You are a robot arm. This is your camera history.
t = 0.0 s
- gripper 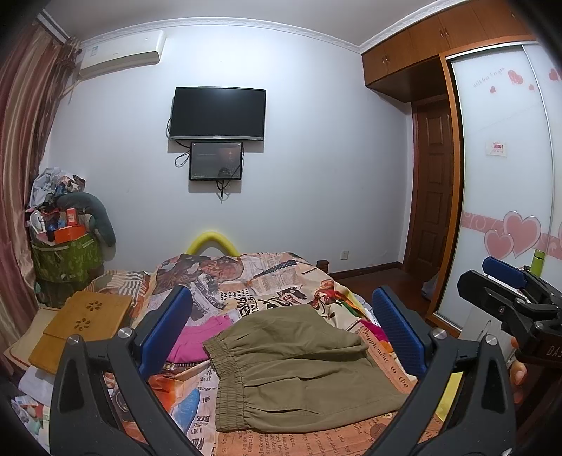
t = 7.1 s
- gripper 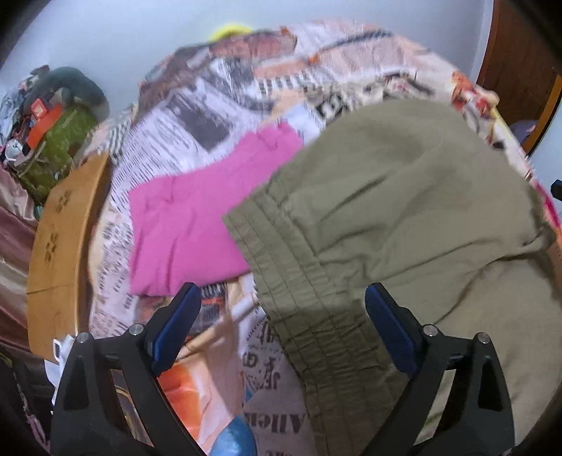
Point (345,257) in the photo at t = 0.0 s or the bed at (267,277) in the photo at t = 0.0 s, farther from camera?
point (345,257) in the photo at t = 0.0 s

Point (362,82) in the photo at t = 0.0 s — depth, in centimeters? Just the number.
180

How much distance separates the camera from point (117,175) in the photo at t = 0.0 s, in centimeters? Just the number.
133

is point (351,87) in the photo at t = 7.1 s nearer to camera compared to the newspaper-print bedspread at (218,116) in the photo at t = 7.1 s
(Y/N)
Y

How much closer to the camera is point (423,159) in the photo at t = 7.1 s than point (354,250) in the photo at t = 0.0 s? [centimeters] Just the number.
200

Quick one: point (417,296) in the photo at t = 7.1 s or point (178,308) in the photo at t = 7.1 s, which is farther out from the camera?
point (417,296) in the photo at t = 7.1 s

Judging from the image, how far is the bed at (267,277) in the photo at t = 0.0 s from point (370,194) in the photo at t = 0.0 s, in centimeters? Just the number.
161

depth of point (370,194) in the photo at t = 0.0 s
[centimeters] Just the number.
207

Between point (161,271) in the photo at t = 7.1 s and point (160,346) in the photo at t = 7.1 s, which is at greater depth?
point (161,271) in the photo at t = 7.1 s

